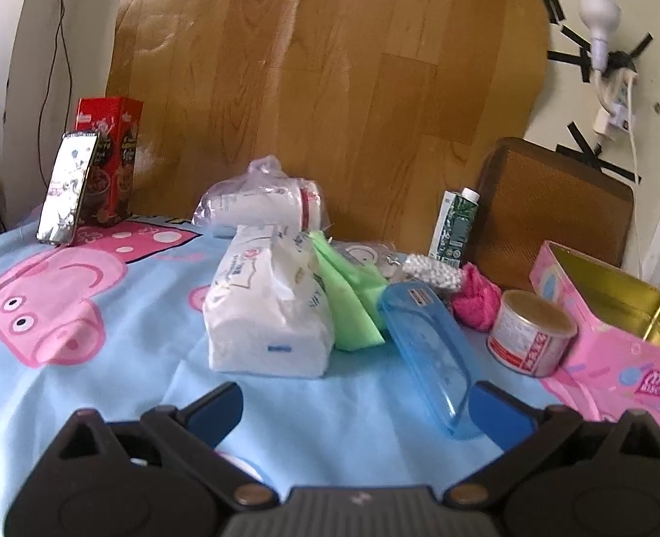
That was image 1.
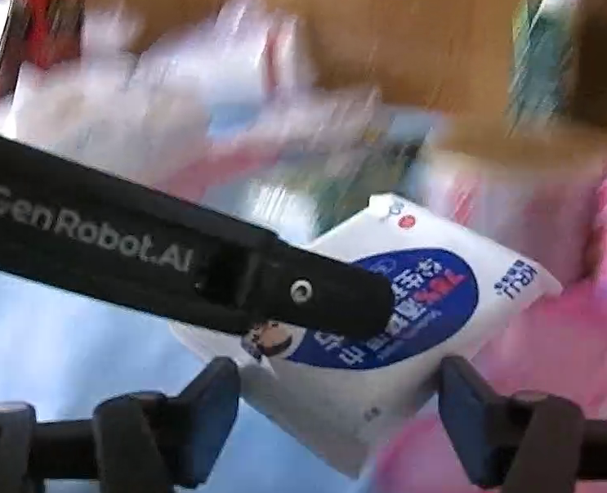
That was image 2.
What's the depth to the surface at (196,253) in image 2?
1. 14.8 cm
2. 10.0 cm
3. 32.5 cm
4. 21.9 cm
2
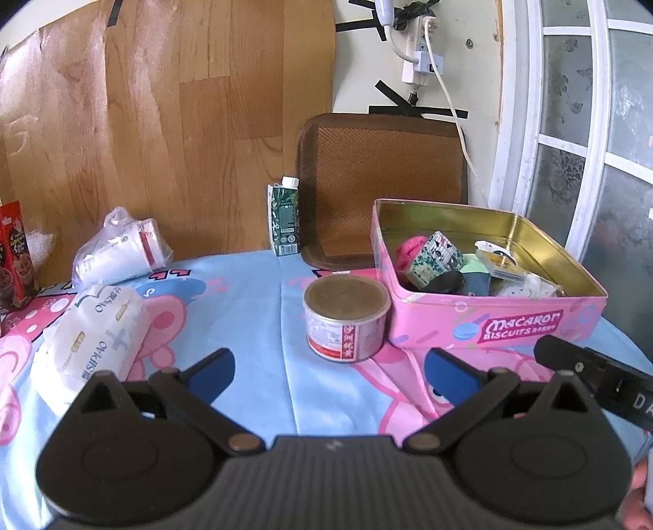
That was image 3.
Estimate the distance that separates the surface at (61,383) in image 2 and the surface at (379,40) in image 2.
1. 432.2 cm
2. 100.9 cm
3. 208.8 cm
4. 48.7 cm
4
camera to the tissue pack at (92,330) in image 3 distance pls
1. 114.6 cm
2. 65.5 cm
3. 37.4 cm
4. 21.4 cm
4
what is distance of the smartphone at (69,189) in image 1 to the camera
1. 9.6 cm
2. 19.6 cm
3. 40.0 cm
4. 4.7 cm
3
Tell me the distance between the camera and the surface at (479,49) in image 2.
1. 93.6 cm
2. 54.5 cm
2
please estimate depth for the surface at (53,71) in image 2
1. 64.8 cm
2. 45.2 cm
1
